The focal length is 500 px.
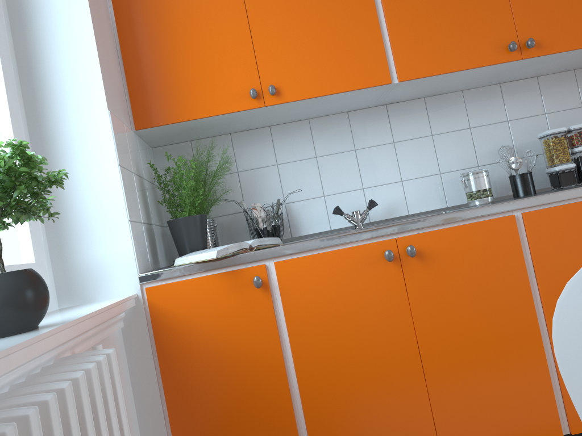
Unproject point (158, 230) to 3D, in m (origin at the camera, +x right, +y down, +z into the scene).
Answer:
(-0.49, 0.08, 2.09)

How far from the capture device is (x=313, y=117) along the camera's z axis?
7.76 feet

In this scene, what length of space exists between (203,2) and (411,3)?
33.0 inches

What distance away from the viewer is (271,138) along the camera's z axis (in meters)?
2.36

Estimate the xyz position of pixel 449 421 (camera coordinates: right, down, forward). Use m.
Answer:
(0.56, 0.68, 1.64)

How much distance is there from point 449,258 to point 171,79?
1.24 metres

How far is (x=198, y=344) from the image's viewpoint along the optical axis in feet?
5.33

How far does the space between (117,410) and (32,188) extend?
1.64 feet

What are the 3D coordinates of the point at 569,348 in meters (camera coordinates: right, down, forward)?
(0.20, 0.09, 0.34)

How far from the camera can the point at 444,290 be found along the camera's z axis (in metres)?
1.66

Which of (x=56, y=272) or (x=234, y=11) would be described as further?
(x=234, y=11)

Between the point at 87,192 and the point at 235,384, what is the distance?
79 cm

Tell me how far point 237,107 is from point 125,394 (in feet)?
3.66

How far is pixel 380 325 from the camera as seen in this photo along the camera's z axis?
1.65 metres

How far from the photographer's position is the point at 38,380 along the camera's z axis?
34.7 inches

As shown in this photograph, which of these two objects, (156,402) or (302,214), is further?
(302,214)

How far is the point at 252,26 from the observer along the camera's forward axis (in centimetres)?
201

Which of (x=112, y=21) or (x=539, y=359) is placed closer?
(x=539, y=359)

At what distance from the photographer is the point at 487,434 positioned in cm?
164

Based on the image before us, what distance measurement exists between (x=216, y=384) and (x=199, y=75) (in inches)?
45.9

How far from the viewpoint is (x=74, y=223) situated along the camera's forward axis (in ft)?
5.36

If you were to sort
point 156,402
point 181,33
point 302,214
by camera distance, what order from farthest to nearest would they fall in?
point 302,214 → point 181,33 → point 156,402

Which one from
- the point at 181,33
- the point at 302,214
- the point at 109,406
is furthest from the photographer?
the point at 302,214
